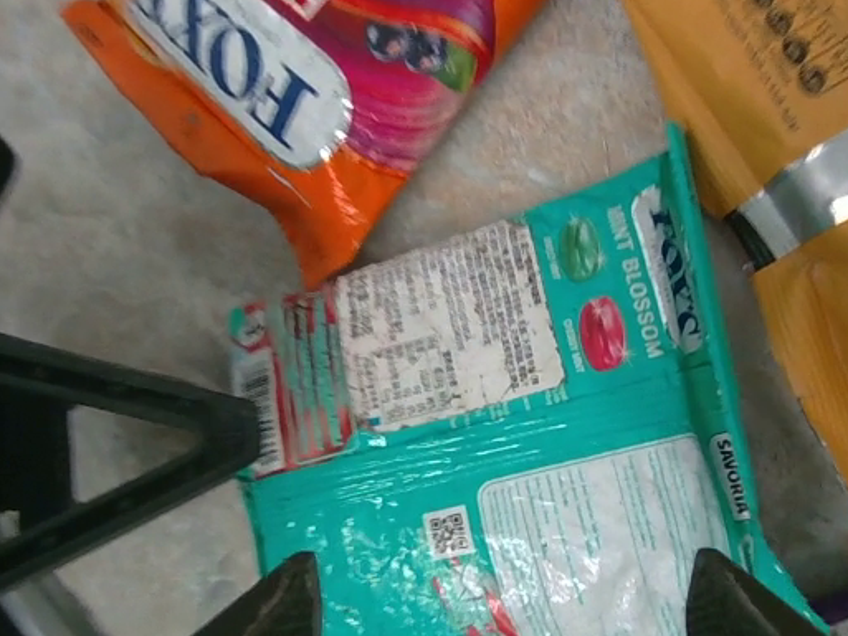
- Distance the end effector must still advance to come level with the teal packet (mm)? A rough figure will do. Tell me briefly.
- Roughly 64mm ahead of the tips.
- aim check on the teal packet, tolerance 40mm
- Yep.
